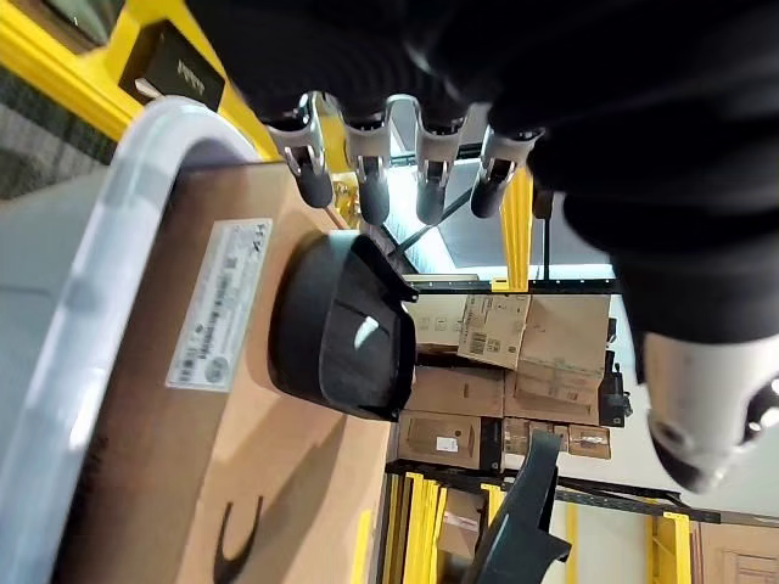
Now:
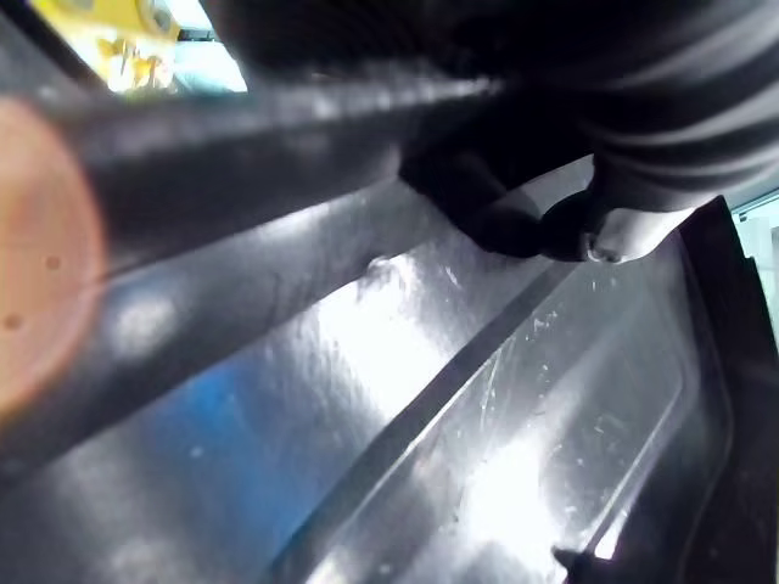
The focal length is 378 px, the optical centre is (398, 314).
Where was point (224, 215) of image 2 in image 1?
moved
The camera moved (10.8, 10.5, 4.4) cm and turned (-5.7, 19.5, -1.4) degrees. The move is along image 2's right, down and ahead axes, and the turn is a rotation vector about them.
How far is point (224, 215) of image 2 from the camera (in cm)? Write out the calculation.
Match in image 1: it moved, so can't triangulate
Depth by eye ≈ 6.0 cm
